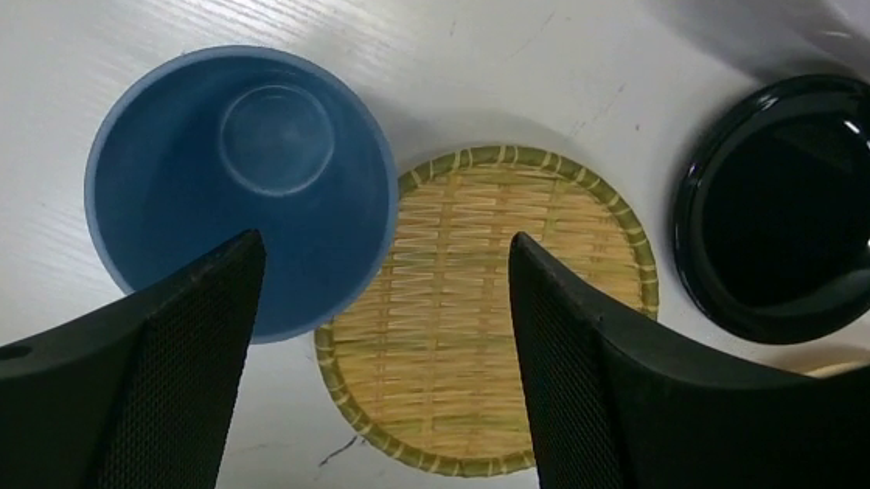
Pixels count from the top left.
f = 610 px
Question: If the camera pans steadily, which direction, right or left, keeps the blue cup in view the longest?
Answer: Left

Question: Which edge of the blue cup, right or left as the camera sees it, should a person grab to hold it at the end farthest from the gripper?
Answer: Left

